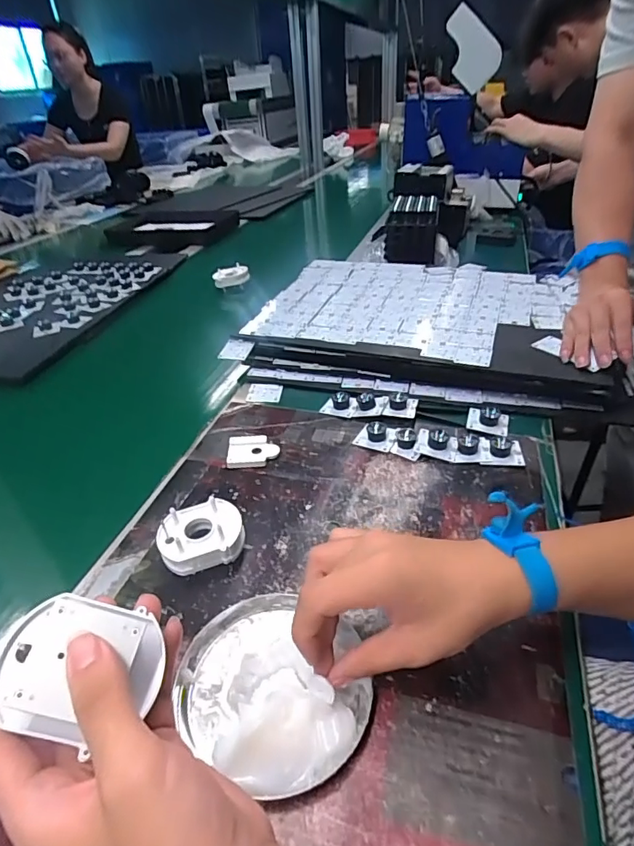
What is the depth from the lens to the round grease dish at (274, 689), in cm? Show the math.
Edge pixels: (203, 627), (333, 776)
Real size across the view: about 13.2 cm
Size in pixels = sqrt((333 - 203)^2 + (776 - 627)^2) = 198 px
Focal length: about 490 px
Depth = focal length * real size / size in pixels = 490 * 13.2 / 198 = 32.7 cm
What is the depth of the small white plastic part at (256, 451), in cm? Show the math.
Edge pixels: (227, 452), (280, 450)
Real size across the view: about 5.8 cm
Size in pixels = sqrt((280 - 227)^2 + (452 - 450)^2) = 53 px
Depth = focal length * real size / size in pixels = 490 * 5.8 / 53 = 53.6 cm
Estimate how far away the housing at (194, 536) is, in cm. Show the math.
Edge pixels: (156, 548), (242, 521)
Real size across the view: about 7.8 cm
Size in pixels = sqrt((242 - 156)^2 + (548 - 521)^2) = 90 px
Depth = focal length * real size / size in pixels = 490 * 7.8 / 90 = 42.5 cm
